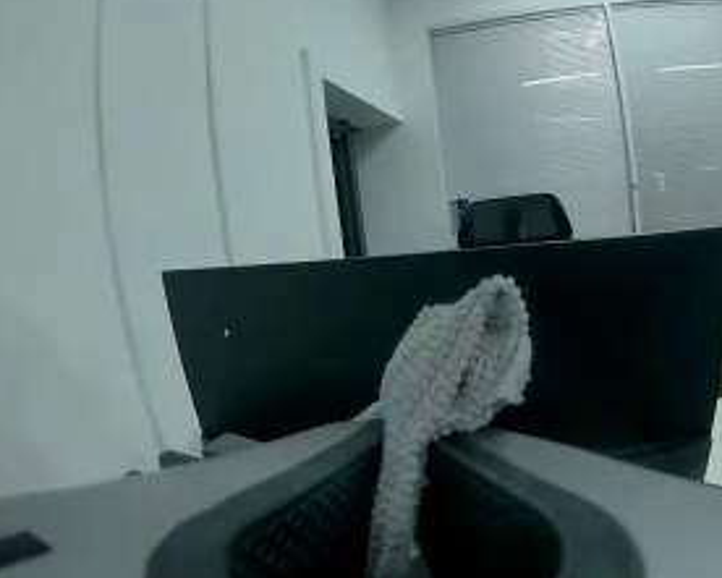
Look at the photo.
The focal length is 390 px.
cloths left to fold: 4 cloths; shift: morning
Distance from camera to the point at (602, 307): does it exceed 0.23 meters? (Y/N)
Y
Depth check: which is nearer the camera, the surface at (712, 27) or the surface at (82, 48)? Reply in plain English.
In this photo, of the surface at (712, 27) and the surface at (82, 48), the one closer to the camera is the surface at (82, 48).
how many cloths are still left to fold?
4 cloths
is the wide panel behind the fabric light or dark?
it's dark.
nearer the camera? the surface at (409, 166) or the surface at (79, 479)
Reply in plain English.
Looking at the surface at (409, 166) and the surface at (79, 479), what sits nearer the lens is the surface at (79, 479).
Given 1 meter, is the surface at (582, 108) nearer the camera than that? (Y/N)
N
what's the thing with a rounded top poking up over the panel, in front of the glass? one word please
chair
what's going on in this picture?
a bumpy, light grey fabric item sits up close in an office-like room, with a dark panel, an office chair and pale walls behind it.
